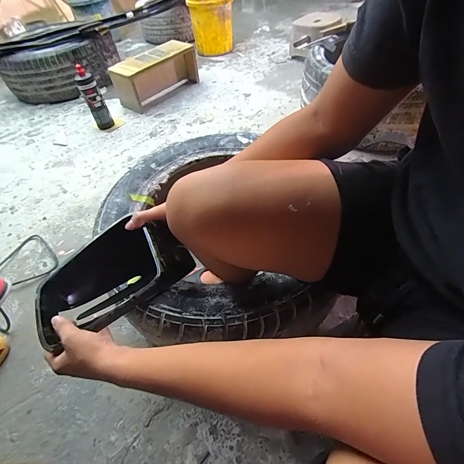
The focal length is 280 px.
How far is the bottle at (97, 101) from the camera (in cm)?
130.6
